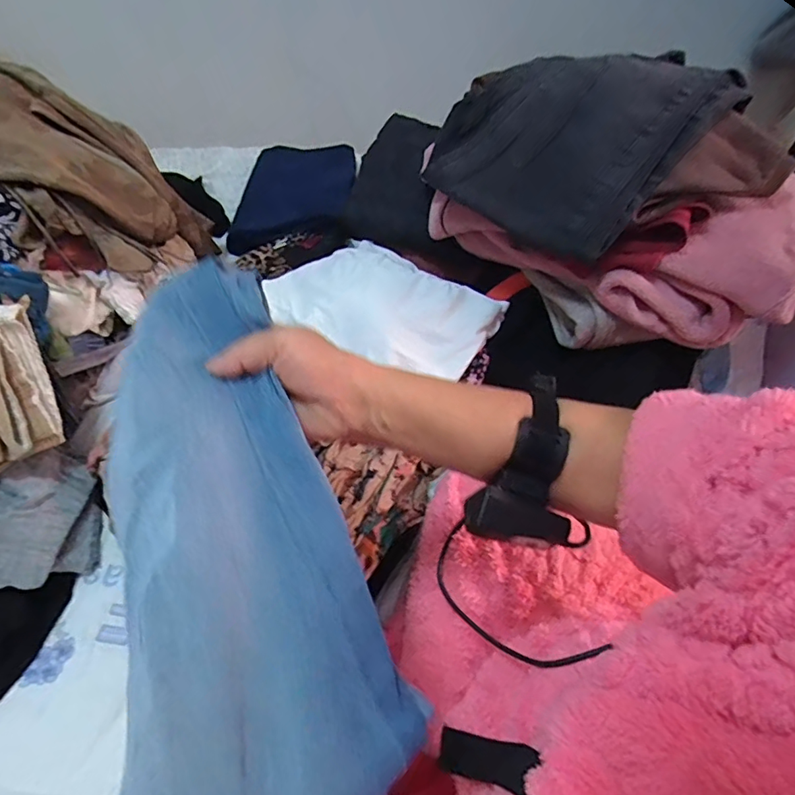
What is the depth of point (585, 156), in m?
0.612
